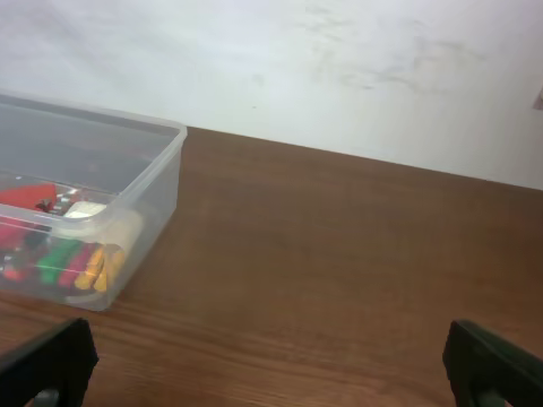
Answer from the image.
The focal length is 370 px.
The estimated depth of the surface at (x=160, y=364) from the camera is 26.3 cm.
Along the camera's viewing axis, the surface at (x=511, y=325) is 35.0 cm out.
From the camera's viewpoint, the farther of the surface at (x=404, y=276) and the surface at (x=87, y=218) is the surface at (x=404, y=276).
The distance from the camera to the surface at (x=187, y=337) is 28.6 cm.
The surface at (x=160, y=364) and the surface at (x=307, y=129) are 44.3 cm apart.
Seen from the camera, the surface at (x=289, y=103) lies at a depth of 58.9 cm.
